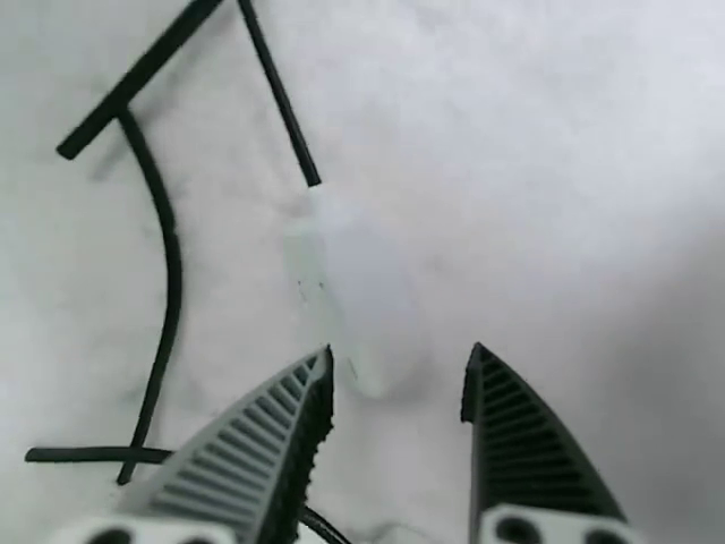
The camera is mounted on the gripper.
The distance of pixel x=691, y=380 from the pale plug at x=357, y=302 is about 10cm.
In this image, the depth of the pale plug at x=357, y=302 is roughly 16cm.
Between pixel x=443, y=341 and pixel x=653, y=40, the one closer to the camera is pixel x=653, y=40.
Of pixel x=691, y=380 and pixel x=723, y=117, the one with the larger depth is pixel x=691, y=380.
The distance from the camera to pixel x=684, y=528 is 17cm.
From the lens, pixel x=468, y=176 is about 14cm away.
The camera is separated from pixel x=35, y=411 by 18cm.
